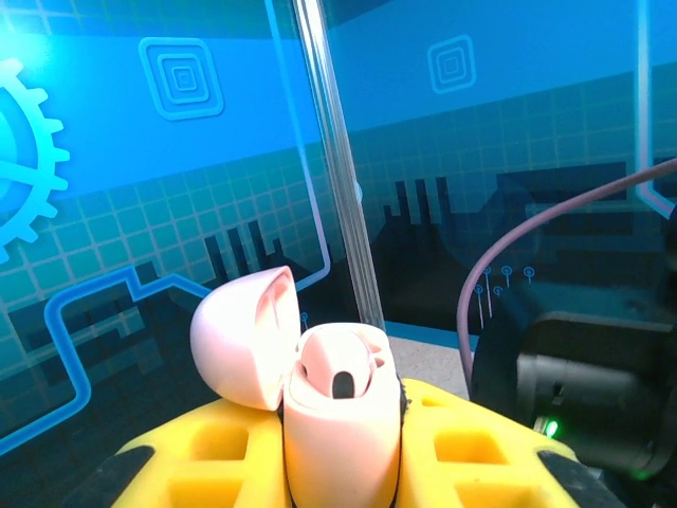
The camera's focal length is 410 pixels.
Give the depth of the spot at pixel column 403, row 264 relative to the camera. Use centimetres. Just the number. 84.2
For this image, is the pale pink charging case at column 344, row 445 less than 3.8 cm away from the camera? nope
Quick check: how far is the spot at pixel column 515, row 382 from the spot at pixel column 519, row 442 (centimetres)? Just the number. 10.0
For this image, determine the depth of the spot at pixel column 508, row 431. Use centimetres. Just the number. 6.4
